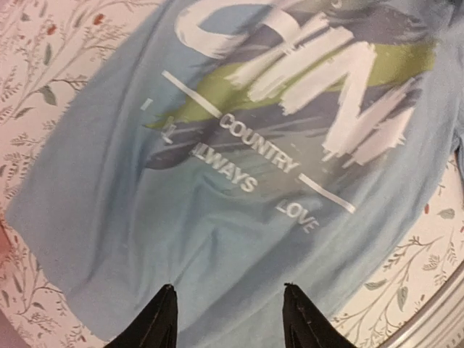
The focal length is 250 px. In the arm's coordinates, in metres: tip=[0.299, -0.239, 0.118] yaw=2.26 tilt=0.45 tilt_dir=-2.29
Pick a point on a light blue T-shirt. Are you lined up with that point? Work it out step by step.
Light blue T-shirt: at (258, 145)
Where the gripper would land: (240, 232)
Gap right in the image ≈ 0.014 m
Gap up in the image ≈ 0.071 m
Image right, in the arm's axes = (cos(yaw), sin(yaw)) = (cos(2.26), sin(2.26)) = (-0.636, 0.772)
Image up, in the arm's axes = (-sin(yaw), cos(yaw)) = (-0.772, -0.636)
Move = gap right × image right + gap up × image up = 0.014 × (-0.636, 0.772) + 0.071 × (-0.772, -0.636) = (-0.064, -0.034) m
Target = tip + move = (0.299, -0.239) + (-0.064, -0.034) = (0.235, -0.273) m
Distance to move = √((-0.064)² + (-0.034)²) = 0.072 m
Lined up (within 0.02 m)? 0.072 ≥ 0.02, so no
